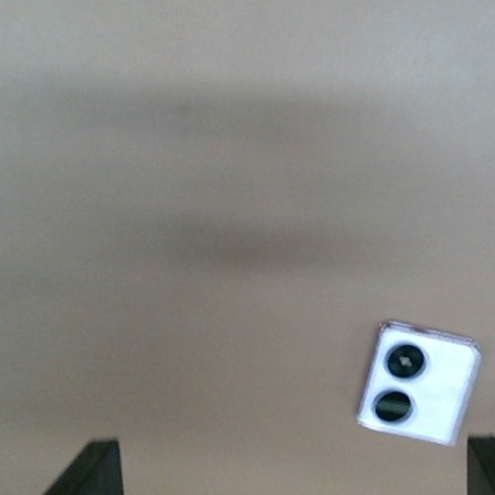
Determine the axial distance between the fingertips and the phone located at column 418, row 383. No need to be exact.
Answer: Looks like 27 cm.
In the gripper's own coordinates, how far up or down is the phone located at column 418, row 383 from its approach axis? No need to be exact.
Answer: It's 9 cm down.
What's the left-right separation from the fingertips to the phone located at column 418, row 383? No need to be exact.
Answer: Maybe 8 cm to the right.
